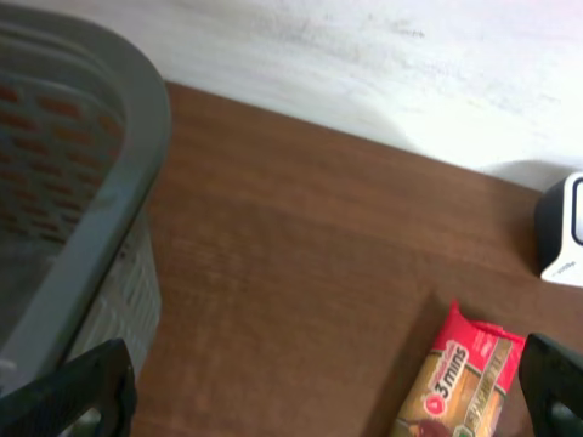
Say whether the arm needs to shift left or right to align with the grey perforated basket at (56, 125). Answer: left
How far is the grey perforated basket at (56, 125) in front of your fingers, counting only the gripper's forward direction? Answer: ~17.7 centimetres
